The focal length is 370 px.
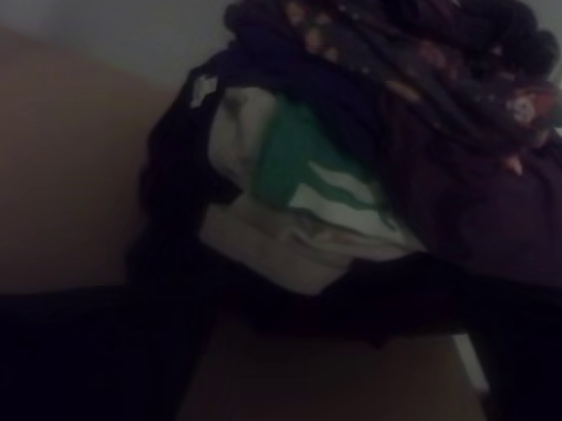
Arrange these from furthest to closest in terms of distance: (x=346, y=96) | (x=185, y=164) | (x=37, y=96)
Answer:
(x=37, y=96) → (x=185, y=164) → (x=346, y=96)

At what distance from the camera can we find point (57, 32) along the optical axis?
582 mm

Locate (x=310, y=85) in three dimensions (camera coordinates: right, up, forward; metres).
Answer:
(0.016, 0.070, 0.198)

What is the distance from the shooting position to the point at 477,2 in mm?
164

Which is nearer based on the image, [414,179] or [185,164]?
[414,179]

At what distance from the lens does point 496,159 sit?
167 mm

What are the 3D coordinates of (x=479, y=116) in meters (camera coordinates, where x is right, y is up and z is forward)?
(0.095, 0.046, 0.155)

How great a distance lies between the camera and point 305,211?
0.633 feet

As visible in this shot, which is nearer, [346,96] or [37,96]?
[346,96]

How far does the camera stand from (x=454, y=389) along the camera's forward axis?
0.243 meters

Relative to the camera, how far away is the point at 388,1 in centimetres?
16.9

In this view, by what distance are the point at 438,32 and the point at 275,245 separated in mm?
143

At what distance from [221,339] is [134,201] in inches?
5.51

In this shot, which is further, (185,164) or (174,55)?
(174,55)

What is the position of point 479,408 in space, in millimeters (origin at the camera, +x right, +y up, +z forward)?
(150, -164, 231)

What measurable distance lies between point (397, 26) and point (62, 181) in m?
0.274

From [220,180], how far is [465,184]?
0.144 m

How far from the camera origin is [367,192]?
0.202 meters

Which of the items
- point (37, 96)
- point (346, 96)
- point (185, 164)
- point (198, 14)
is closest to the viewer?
point (346, 96)

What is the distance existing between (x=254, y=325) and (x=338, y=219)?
0.074 m

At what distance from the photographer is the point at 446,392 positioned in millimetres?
238

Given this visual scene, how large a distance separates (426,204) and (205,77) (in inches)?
8.39

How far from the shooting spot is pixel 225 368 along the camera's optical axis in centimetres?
20.3
